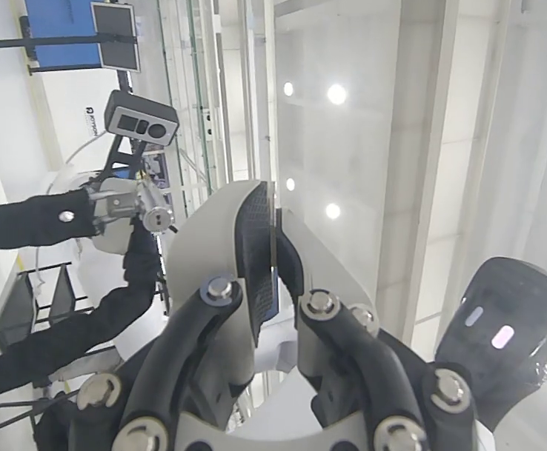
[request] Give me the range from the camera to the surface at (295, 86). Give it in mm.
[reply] 5075 millimeters.
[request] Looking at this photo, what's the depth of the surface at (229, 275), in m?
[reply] Its depth is about 0.096 meters.
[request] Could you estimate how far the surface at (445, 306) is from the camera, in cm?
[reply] Around 507.2 centimeters.
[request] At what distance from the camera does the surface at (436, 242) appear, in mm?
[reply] It's about 4547 millimeters away.
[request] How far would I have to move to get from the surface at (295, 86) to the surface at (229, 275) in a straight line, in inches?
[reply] roughly 212.4 inches
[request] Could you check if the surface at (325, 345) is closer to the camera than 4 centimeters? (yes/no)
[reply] no
